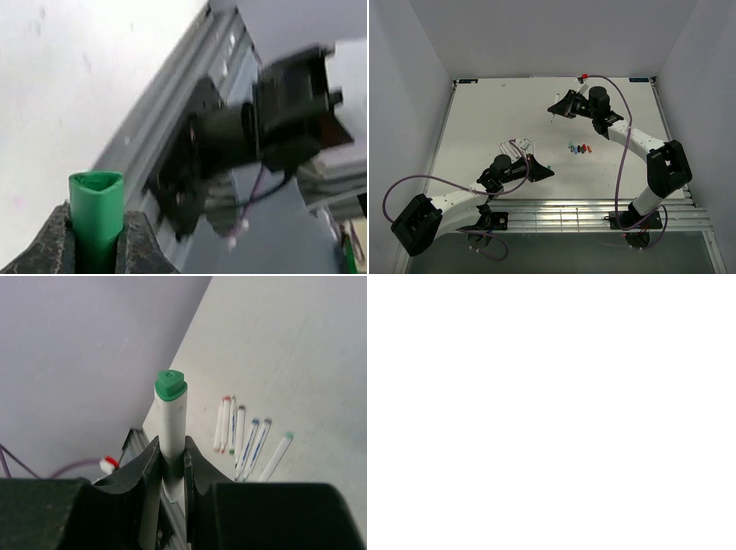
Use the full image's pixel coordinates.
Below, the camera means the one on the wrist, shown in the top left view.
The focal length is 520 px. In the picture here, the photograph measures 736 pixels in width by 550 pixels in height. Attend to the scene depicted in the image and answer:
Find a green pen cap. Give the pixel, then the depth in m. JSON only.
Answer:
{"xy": [96, 217], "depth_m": 0.114}

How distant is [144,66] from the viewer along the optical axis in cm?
47.9

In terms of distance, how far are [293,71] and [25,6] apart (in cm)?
22.1

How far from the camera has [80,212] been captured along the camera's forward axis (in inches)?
4.54

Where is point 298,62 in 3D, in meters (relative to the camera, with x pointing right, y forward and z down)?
(0.094, 0.445, -0.061)

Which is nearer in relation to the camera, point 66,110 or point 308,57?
point 66,110

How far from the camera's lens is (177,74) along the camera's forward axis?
0.540 metres

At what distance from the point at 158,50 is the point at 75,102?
16.1cm

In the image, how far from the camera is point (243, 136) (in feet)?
1.548

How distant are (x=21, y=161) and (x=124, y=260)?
226 millimetres

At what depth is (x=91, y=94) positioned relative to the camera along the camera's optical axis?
1.291 feet

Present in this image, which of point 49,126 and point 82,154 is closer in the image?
point 49,126

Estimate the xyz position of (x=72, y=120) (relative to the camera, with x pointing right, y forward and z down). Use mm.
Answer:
(-80, 364, -12)

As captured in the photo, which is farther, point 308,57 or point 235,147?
point 235,147

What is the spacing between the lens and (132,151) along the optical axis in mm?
423

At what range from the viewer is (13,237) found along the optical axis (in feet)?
0.939

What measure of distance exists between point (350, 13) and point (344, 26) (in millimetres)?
20

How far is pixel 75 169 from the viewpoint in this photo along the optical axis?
0.353 metres
